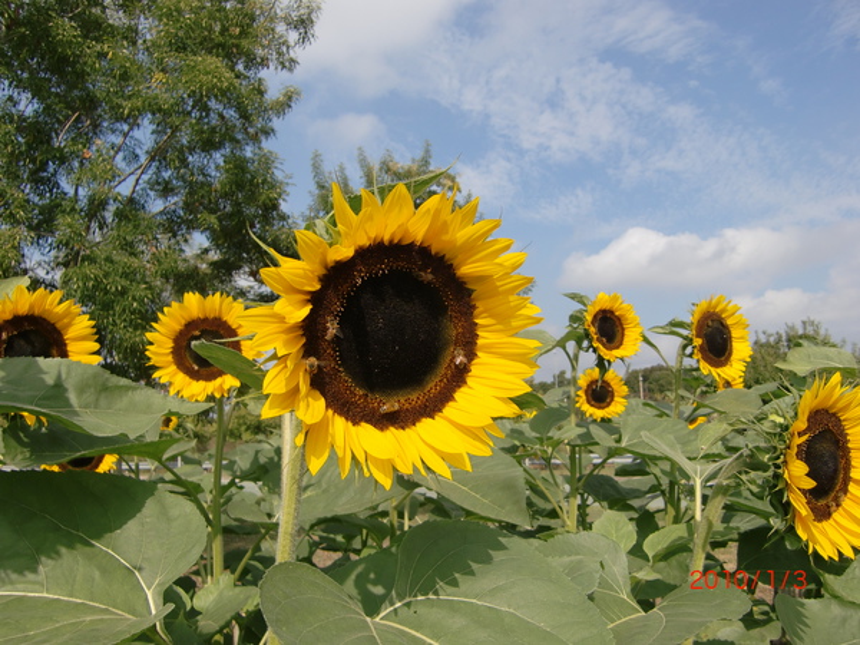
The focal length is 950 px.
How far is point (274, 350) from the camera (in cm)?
72.0
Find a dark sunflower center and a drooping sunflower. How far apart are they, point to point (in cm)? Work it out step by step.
Dark sunflower center: at (390, 336), depth ≈ 75.7 cm
Drooping sunflower: at (396, 337), depth ≈ 75.8 cm
Offset in the image plane ≈ 0.5 cm
Depth offset = 75.8 - 75.7 = 0.1 cm
Distance = sqrt(offset in the image plane^2 + depth offset^2) = sqrt(0.5^2 + 0.1^2) = 0.5 cm
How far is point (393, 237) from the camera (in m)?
0.738
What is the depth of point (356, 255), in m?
0.734
